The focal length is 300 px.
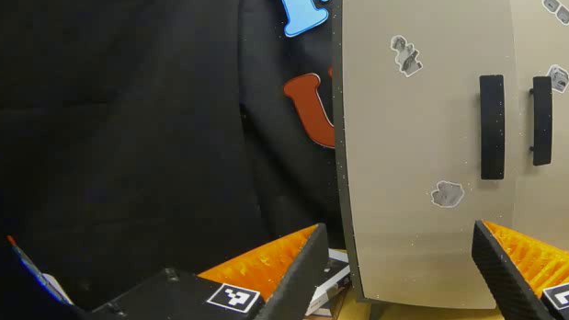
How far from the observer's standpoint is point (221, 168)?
3.516ft

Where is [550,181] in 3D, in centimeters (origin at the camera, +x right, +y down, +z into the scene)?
(39.5, 6.5, 32.8)

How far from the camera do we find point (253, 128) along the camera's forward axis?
3.892 feet

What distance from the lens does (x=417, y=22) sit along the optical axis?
334 millimetres

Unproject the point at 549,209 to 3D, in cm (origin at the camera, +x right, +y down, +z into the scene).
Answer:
(40.6, 12.3, 34.0)

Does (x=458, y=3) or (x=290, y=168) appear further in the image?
(x=290, y=168)

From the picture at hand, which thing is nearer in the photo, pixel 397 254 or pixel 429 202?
pixel 429 202

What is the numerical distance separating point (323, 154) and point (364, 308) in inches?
26.13

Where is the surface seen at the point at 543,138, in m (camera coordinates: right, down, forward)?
(0.351, -0.017, 0.297)

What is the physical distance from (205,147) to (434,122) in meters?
0.790

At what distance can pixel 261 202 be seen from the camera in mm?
1295

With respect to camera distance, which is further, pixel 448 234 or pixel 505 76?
pixel 448 234

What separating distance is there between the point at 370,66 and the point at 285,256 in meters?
0.356

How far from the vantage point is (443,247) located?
413 mm

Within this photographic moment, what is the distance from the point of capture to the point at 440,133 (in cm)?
36.4

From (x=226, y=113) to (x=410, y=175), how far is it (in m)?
0.798

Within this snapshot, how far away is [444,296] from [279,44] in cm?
104.0

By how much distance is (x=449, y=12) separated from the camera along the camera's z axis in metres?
0.302

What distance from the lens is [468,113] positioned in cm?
33.2

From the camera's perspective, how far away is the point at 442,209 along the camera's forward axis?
395 millimetres

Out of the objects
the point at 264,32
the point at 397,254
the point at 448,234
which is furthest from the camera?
the point at 264,32

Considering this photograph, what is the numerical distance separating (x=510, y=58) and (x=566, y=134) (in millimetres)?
179

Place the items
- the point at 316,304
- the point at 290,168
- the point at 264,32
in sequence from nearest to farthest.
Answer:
the point at 316,304 < the point at 264,32 < the point at 290,168
